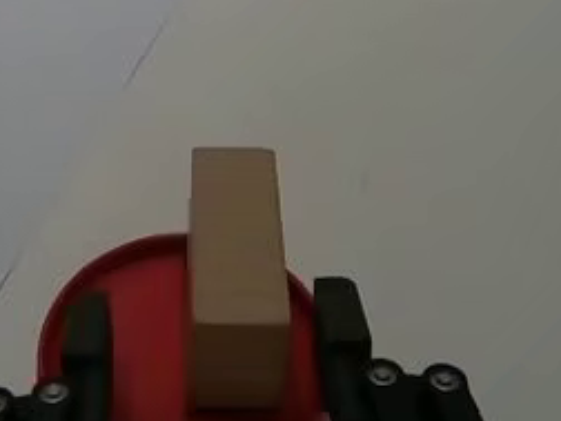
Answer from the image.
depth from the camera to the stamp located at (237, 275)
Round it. 17 centimetres
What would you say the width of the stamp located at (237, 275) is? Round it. 2 centimetres
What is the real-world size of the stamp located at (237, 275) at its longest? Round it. 5 centimetres
